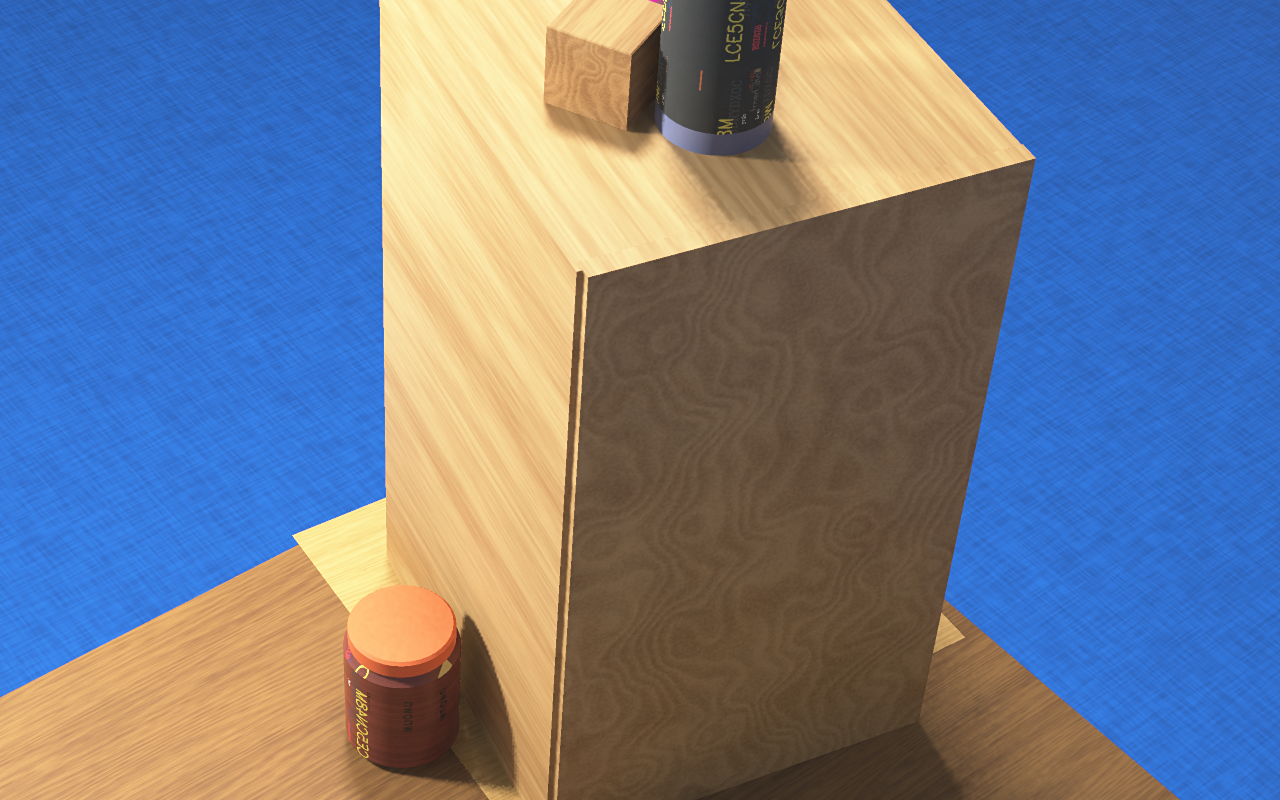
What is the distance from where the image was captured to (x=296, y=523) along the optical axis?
3079 mm

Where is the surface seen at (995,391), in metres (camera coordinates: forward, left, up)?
(3.328, -0.466, 0.011)

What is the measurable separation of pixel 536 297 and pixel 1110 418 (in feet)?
6.589

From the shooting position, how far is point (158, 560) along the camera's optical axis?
9.912 feet

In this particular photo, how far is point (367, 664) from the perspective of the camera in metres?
1.653

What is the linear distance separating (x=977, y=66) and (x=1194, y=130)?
34.0cm

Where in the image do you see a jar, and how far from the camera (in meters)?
(402, 676), 1.651 meters

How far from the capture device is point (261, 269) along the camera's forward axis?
11.220ft

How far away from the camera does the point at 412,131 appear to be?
5.045 ft

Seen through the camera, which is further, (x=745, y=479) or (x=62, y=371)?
(x=62, y=371)

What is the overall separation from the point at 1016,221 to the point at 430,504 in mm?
470

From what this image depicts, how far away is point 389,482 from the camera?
1798 millimetres

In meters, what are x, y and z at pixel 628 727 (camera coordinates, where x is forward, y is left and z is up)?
(1.623, 0.007, -0.209)

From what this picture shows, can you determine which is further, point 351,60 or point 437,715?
point 351,60

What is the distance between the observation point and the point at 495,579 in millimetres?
1624

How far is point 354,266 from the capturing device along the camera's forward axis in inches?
135.27

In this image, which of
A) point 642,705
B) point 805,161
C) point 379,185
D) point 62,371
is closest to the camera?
point 805,161

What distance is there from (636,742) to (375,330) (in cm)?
176.8
